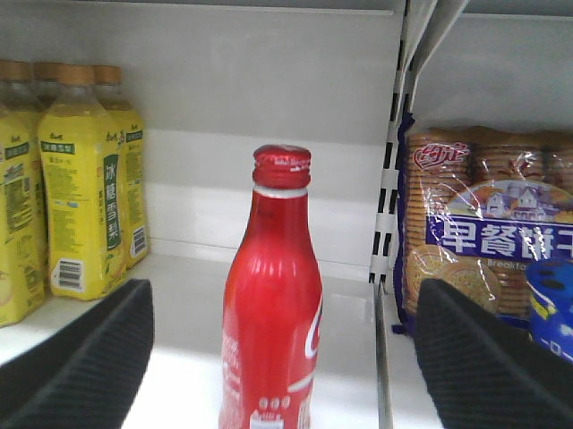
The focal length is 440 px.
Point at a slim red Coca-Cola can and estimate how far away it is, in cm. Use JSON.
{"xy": [273, 304], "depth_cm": 21.8}
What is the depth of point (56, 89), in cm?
42.5
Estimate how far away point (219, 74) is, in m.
0.485
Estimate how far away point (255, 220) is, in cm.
22.0
